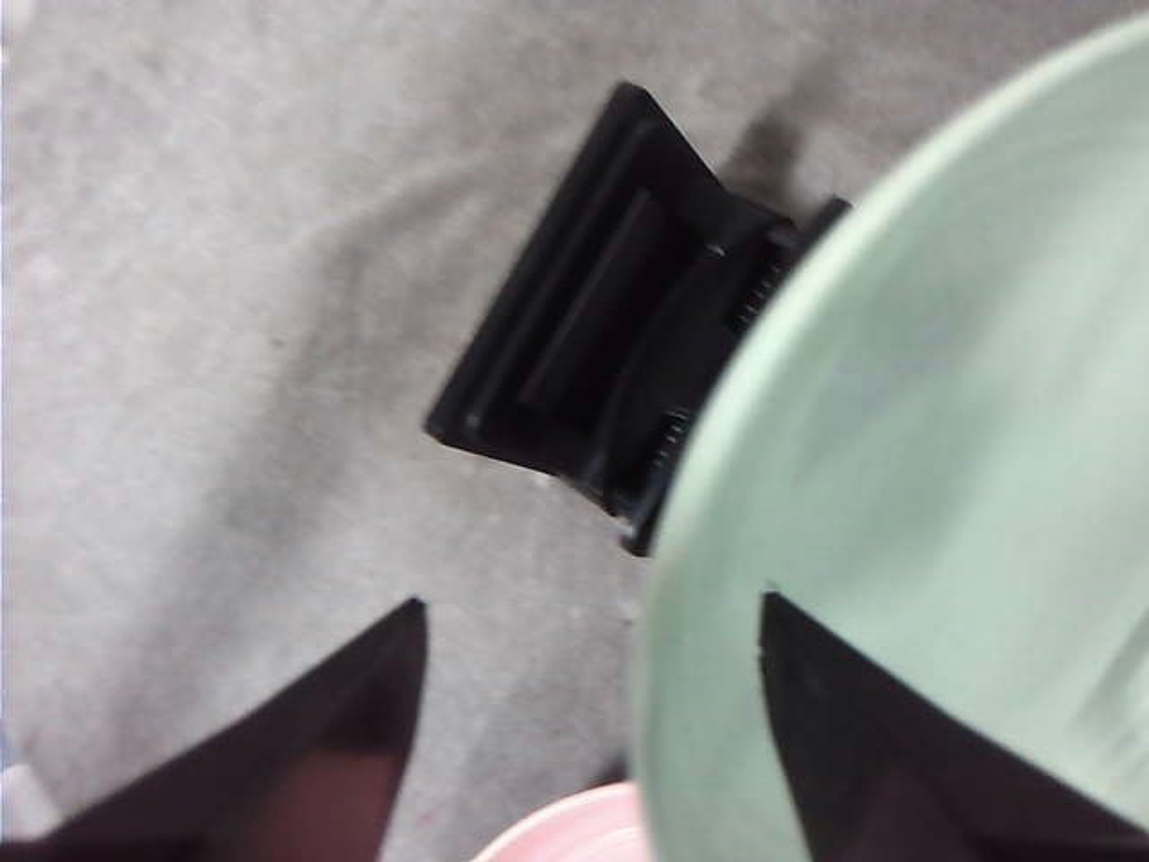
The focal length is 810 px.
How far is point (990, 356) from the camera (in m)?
0.155
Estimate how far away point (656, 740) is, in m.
0.121
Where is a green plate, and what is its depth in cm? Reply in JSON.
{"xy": [934, 451], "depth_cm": 15.7}
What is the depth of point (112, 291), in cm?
44.4
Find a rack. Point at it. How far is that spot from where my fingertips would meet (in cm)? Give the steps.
Where the fingertips would meet: pixel (595, 622), depth ≈ 12.3 cm
Rack: pixel (593, 343), depth ≈ 26.0 cm
Forward = object depth − fingertip depth = 26.0 − 12.3 = 13.7 cm
Right of the fingertips ≈ 0.0 cm
Down from the fingertips ≈ -5.7 cm
Distance = √(forward² + right² + down²) = √(13.7² + 0.0² + (-5.7)²) = 14.8 cm
